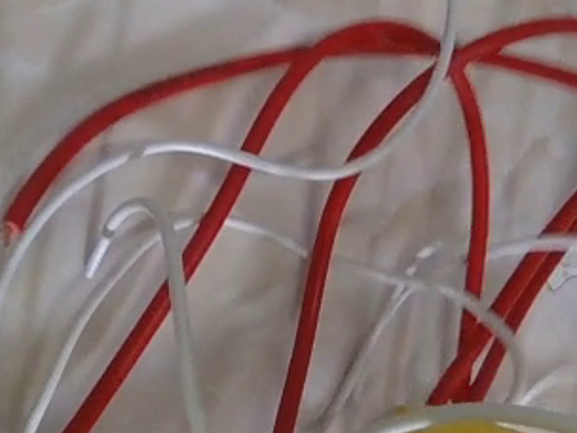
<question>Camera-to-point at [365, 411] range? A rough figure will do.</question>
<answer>Around 146 millimeters.</answer>
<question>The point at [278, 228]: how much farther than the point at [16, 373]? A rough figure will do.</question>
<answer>Around 27 millimeters.</answer>
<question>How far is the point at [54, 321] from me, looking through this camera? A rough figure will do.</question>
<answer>Around 110 millimeters.</answer>
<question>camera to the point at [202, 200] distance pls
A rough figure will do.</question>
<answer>Around 124 millimeters.</answer>
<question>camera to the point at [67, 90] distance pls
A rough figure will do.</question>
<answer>Around 110 millimeters.</answer>
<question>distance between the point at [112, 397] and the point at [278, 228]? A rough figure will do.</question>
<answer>Around 41 millimeters.</answer>
